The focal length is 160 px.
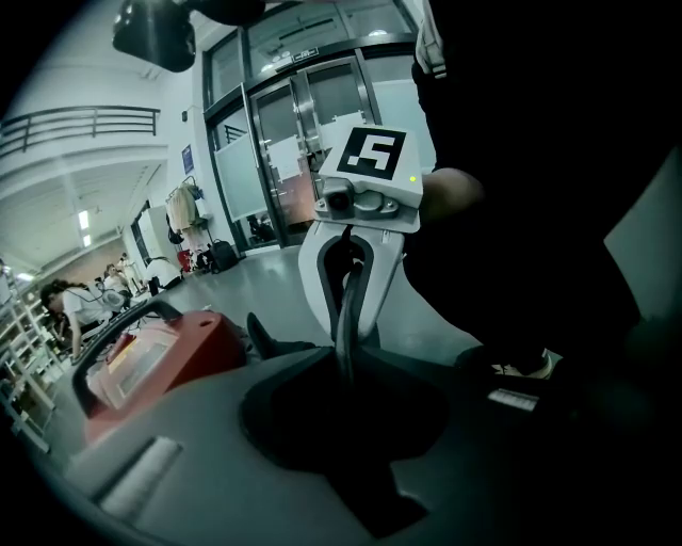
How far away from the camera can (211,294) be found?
142.3 centimetres

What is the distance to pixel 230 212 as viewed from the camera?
2430mm

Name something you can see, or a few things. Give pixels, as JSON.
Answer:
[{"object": "railed balcony", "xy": [76, 123]}]

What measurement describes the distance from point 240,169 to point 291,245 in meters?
1.515

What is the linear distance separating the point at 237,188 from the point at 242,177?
0.686ft

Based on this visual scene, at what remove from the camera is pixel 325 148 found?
5.750 ft

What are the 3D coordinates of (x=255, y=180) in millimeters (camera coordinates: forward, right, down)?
(2115, -1317, -1381)

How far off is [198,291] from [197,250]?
1.182 meters

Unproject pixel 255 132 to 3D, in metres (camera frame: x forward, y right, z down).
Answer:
(1.749, -1.248, -2.006)

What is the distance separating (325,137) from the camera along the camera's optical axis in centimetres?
168.3

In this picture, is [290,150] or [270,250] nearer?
[290,150]

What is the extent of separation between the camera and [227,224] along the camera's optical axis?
2.407 meters

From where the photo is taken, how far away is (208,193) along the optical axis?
6.629 feet

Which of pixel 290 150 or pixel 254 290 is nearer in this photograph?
pixel 254 290

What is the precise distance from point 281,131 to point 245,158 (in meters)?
0.719

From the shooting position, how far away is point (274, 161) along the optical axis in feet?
6.354

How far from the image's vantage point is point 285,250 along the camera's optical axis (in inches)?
92.68

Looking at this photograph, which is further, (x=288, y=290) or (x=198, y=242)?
(x=198, y=242)
